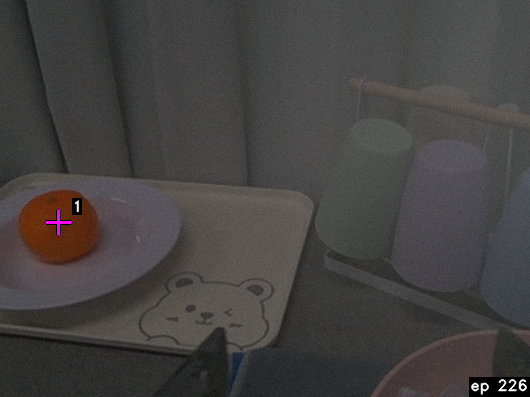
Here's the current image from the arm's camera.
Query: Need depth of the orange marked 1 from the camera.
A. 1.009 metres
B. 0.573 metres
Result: B.
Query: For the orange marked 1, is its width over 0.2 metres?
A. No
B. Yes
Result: A.
